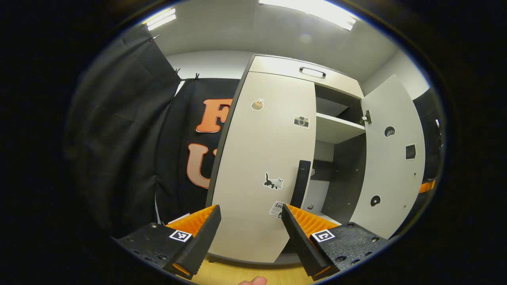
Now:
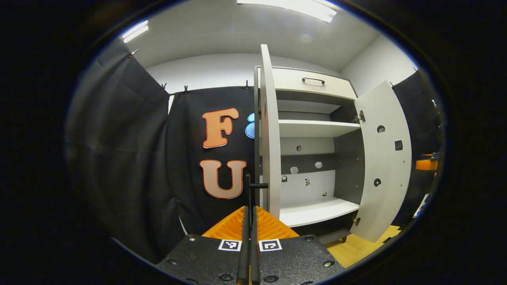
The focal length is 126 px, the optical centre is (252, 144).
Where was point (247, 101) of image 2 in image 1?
hidden
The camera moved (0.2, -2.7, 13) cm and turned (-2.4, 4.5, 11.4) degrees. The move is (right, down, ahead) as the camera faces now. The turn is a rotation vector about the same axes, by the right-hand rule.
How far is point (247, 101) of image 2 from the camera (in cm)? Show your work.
In image 1: hidden, so can't triangulate
Estimated depth ≈ 35.9 cm
